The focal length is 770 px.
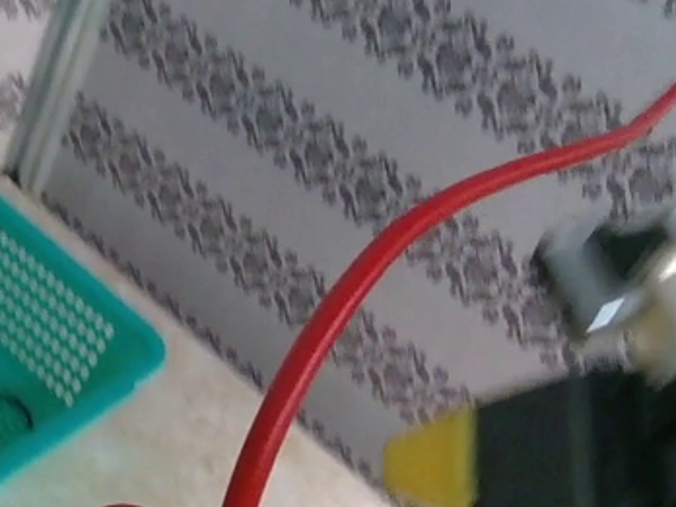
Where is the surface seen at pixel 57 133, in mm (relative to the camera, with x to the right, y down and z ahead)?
(-315, -136, 829)

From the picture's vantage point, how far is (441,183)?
2.227 ft

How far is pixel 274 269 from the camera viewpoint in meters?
0.77

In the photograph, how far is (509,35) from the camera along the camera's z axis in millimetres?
628

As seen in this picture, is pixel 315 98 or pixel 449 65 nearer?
pixel 449 65

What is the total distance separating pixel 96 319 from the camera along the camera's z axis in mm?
552

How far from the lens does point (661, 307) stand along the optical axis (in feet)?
0.94

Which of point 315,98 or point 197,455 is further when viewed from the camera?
point 315,98

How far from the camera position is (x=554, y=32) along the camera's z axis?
615 millimetres

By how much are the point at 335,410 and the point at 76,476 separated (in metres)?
0.31

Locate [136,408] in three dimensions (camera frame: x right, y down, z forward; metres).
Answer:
(-0.169, 0.131, 0.623)

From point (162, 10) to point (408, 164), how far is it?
0.947ft

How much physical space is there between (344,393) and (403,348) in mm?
82

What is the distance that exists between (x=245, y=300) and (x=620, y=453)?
0.57 metres

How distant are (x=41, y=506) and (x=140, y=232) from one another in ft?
1.24

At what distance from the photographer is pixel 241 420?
2.234 ft

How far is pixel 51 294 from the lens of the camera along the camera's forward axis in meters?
0.56

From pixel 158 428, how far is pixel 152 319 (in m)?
0.14

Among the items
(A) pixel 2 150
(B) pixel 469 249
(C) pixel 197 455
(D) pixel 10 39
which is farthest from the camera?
(A) pixel 2 150

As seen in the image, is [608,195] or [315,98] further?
[315,98]

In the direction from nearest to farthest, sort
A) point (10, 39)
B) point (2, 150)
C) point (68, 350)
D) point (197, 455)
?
point (68, 350) < point (197, 455) < point (10, 39) < point (2, 150)

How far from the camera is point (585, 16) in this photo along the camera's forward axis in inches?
23.80

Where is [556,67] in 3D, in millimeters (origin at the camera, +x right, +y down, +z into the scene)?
(164, -142, 621)
